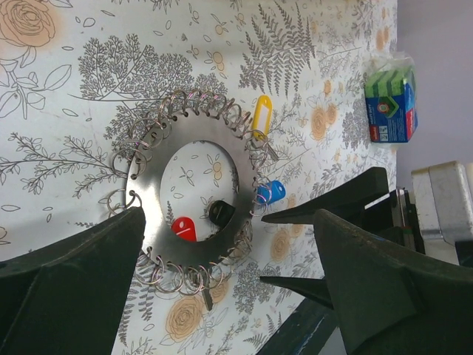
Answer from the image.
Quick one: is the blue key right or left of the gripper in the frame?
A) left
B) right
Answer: B
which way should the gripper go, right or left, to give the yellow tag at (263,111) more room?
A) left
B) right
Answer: A
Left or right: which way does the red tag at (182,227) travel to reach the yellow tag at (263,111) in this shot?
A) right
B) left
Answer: A
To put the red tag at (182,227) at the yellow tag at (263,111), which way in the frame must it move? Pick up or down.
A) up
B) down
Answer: A
